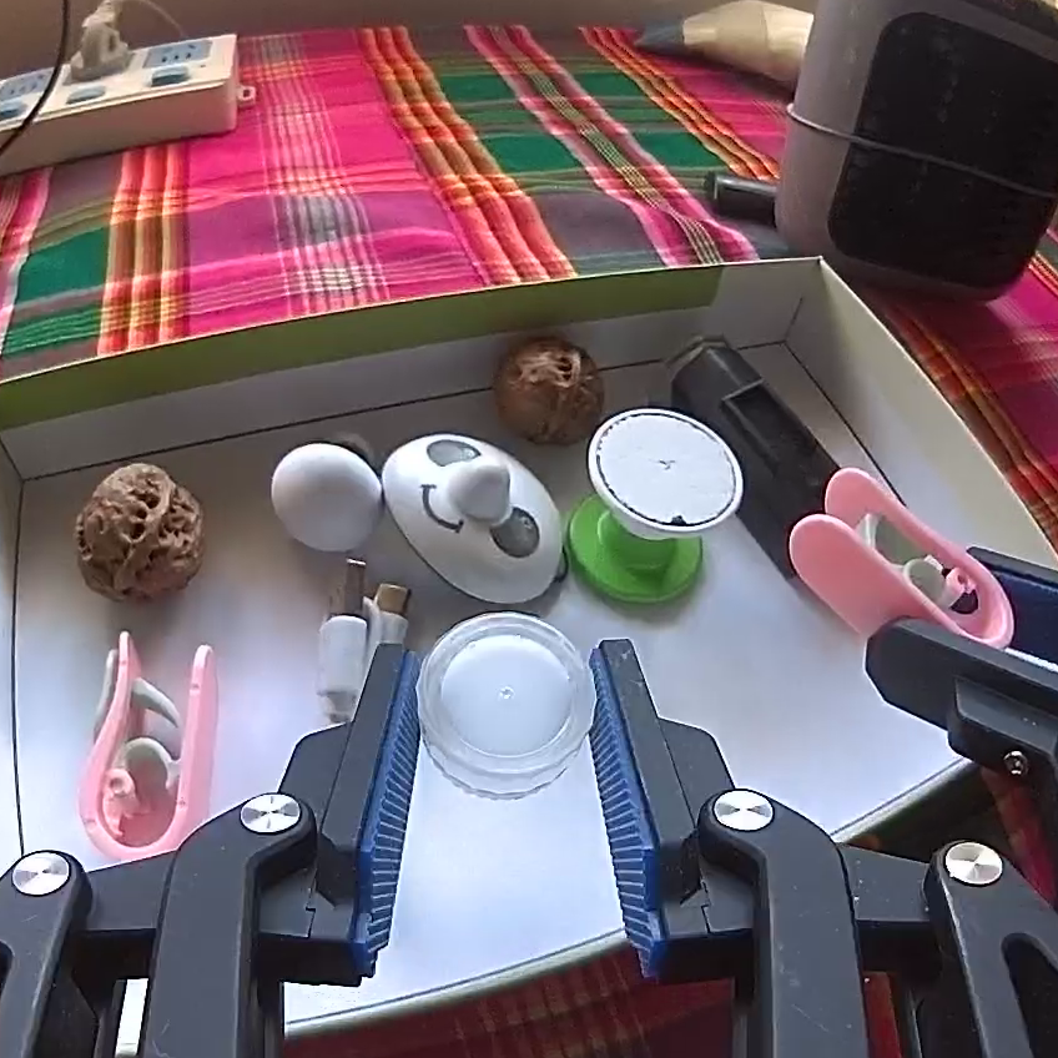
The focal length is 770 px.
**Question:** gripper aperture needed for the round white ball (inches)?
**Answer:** About 1.0 inches.

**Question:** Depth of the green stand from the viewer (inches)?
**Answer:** About 6.9 inches.

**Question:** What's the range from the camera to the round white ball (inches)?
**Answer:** About 6.3 inches.

